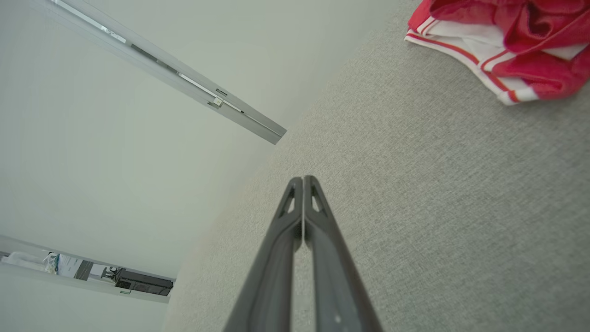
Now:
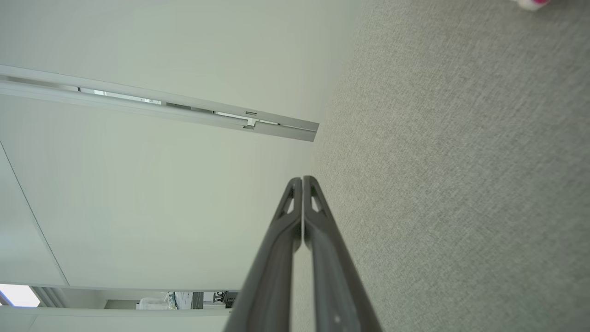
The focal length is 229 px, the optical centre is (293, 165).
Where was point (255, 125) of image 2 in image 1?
[221, 105]
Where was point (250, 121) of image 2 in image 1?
[216, 100]
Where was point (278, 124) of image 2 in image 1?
[243, 113]
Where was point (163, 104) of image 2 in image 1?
[127, 44]
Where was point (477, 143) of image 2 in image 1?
[430, 192]
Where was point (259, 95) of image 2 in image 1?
[237, 79]
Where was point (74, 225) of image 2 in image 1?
out of view
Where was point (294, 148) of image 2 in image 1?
[252, 143]
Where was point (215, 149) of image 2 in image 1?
[169, 114]
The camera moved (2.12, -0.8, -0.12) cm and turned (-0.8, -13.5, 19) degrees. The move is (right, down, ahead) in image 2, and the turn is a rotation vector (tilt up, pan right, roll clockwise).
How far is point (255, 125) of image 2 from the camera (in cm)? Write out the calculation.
In image 1: (221, 105)
Lens distortion: small
With the camera's turn undone = (221, 105) rotated by (0.8, 13.5, -19) degrees = (261, 122)
Disparity in x = 261 − 255 = 6 px, too small to triangulate
Estimated depth ≈ 76.3 cm
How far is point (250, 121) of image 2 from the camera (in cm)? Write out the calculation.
In image 1: (216, 100)
Lens distortion: small
With the camera's turn undone = (216, 100) rotated by (0.8, 13.5, -19) degrees = (255, 119)
Disparity in x = 255 − 250 = 5 px, too small to triangulate
Estimated depth ≈ 75.4 cm
